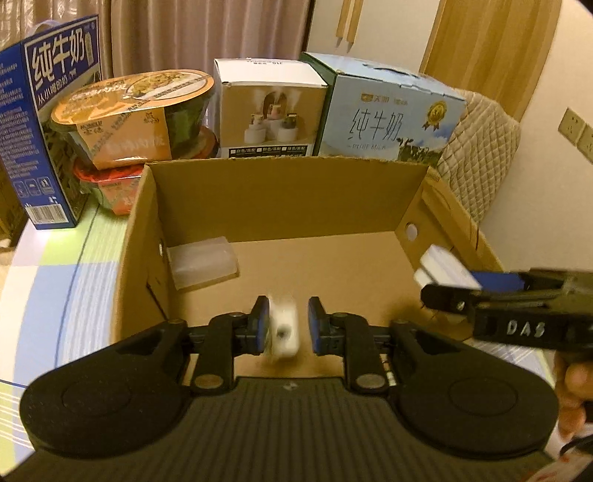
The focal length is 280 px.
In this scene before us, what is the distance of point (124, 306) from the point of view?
0.15 metres

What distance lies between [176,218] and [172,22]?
113.4 centimetres

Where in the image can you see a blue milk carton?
(45,111)

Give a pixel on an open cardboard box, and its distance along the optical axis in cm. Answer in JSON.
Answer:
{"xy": [289, 197], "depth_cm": 30.2}

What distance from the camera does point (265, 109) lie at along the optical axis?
305mm

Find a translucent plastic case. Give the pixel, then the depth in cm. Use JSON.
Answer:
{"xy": [202, 265], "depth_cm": 29.0}

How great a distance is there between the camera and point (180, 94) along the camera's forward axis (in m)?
0.25

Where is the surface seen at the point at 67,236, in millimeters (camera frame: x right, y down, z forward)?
(-321, 2, 305)

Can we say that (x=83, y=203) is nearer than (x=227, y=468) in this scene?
No

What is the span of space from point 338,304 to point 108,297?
0.892 ft

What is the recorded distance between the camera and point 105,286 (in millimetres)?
274

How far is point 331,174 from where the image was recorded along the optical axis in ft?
0.95

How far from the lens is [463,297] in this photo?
0.14 metres

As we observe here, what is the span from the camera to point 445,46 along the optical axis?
41.3 cm

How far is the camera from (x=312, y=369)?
10.03 inches

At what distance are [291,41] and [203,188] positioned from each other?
114.1 centimetres

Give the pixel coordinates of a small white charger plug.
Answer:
(284, 332)

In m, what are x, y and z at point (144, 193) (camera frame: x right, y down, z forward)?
(-0.125, -0.035, 0.214)

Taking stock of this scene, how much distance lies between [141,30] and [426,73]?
1.10 meters

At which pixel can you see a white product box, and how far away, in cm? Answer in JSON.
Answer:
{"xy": [271, 108], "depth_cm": 30.5}

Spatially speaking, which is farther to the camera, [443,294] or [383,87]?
[383,87]

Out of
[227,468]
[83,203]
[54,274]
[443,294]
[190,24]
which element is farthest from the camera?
[190,24]
